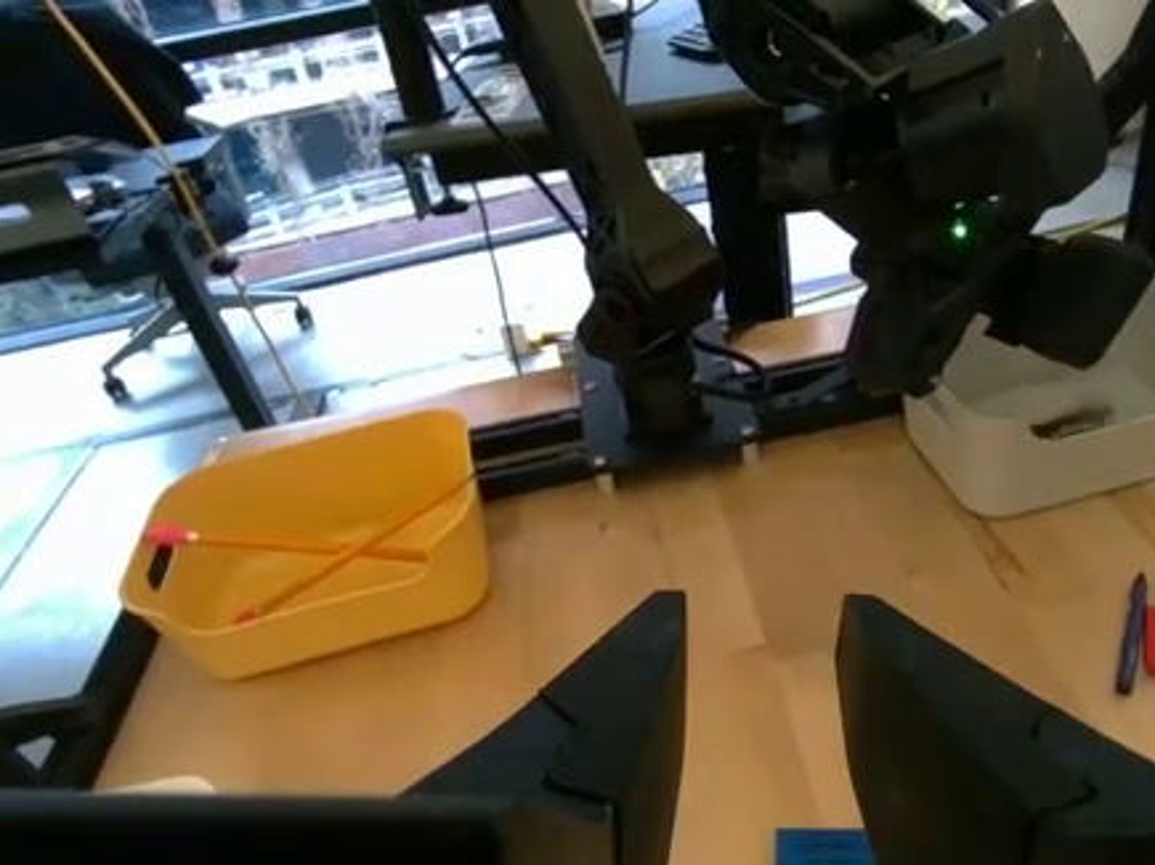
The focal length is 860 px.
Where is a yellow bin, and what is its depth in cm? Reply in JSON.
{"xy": [322, 542], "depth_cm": 60.9}
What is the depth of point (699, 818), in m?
0.409
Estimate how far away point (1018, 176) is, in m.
0.366
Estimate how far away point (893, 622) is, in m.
0.094
